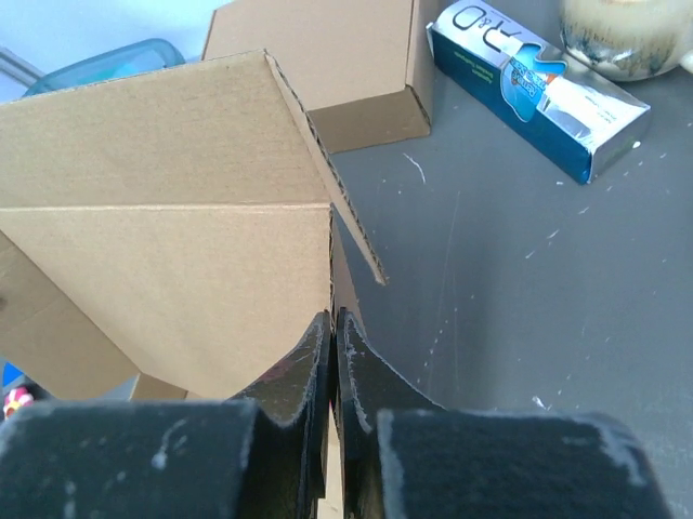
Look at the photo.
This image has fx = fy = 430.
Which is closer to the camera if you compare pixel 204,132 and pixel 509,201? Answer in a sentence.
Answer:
Pixel 204,132 is closer to the camera.
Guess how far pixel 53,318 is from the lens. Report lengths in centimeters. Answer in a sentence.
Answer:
That's 29.8 centimeters.
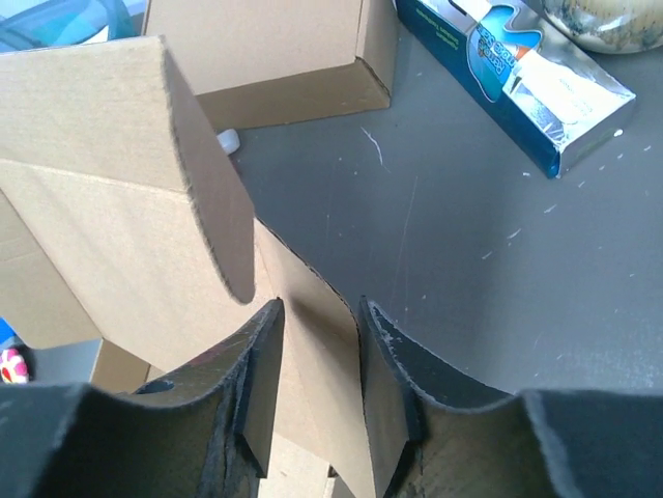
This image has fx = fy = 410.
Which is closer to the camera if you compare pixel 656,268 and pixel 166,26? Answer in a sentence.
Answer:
Pixel 656,268 is closer to the camera.
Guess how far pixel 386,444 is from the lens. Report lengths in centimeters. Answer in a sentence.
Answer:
That's 7.8 centimeters.
